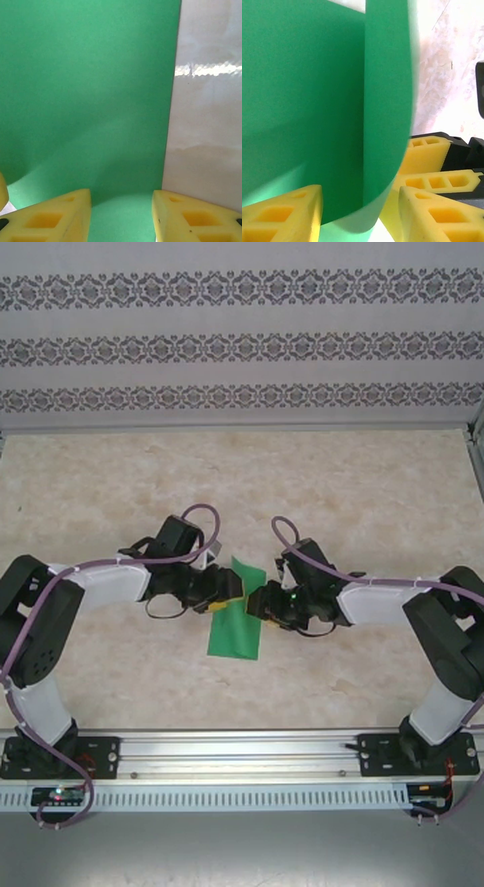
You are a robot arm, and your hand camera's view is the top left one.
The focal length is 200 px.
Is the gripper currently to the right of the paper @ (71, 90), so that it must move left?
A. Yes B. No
A.
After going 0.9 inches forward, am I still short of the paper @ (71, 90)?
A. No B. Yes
A.
